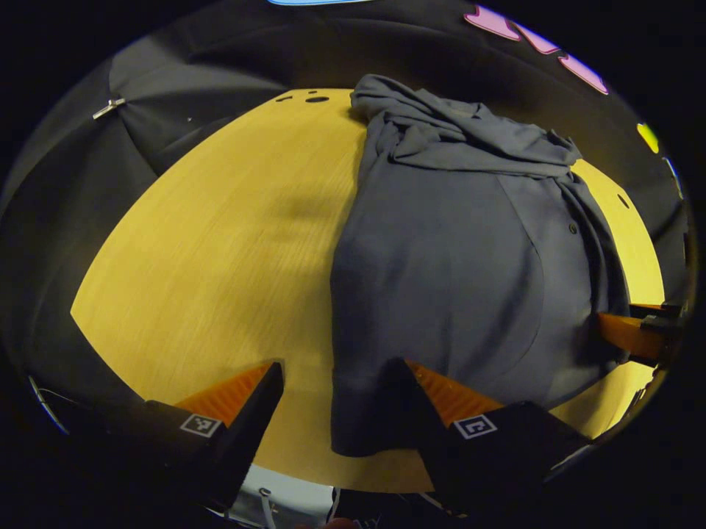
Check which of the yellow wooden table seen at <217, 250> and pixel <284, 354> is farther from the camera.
the yellow wooden table seen at <217, 250>
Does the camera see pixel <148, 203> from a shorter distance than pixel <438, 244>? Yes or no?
no
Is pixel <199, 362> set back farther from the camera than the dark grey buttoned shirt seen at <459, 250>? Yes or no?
no
